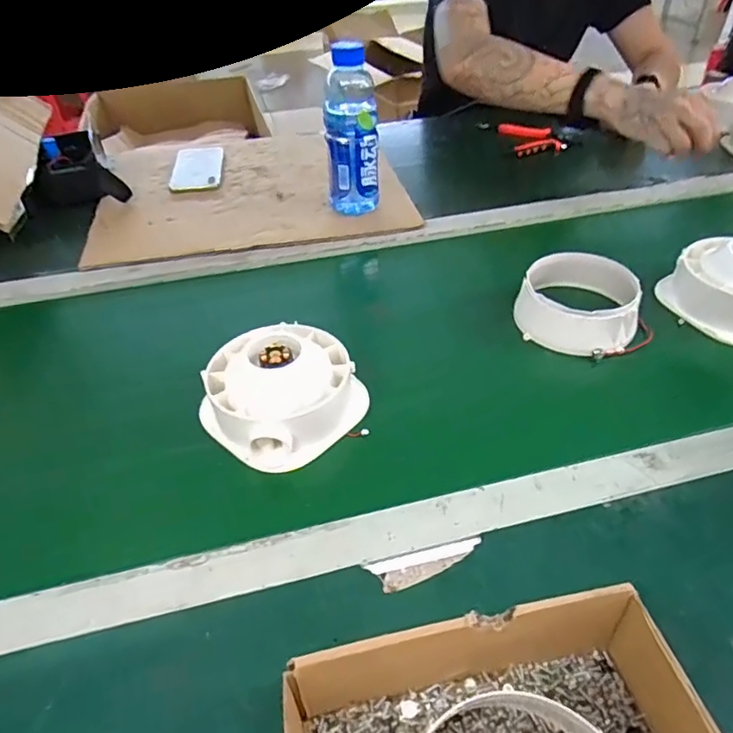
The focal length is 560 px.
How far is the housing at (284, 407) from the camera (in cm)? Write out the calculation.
Opposite edges: (200, 403), (370, 402)
Real size parallel to the image plane ≈ 15.4 cm
Size in pixels = √((370 - 200)² + (403 - 402)²) = 170 px
Distance = focal length × real size / size in pixels = 560 × 15.4 / 170 = 50.7 cm
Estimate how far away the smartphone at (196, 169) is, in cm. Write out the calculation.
Opposite edges: (172, 169), (223, 169)
Real size parallel to the image plane ≈ 8.2 cm
Size in pixels = 223 - 172 = 51 px
Distance = focal length × real size / size in pixels = 560 × 8.2 / 51 = 90.0 cm
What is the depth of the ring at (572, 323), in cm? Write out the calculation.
Opposite edges: (513, 304), (640, 304)
Real size parallel to the image plane ≈ 13.7 cm
Size in pixels = 640 - 513 = 127 px
Distance = focal length × real size / size in pixels = 560 × 13.7 / 127 = 60.4 cm
